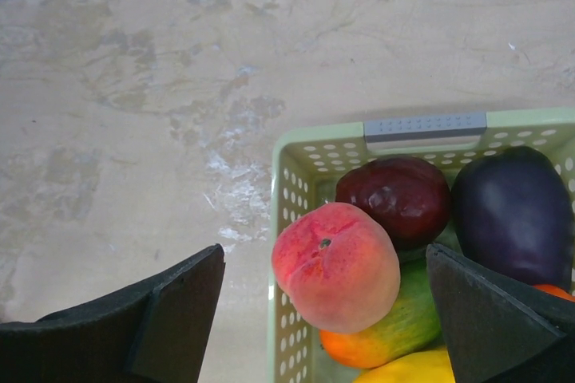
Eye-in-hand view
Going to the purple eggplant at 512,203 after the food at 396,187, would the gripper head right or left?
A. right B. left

A.

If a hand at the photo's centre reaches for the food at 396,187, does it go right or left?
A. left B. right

B.

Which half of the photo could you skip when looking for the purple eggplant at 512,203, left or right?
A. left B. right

A.

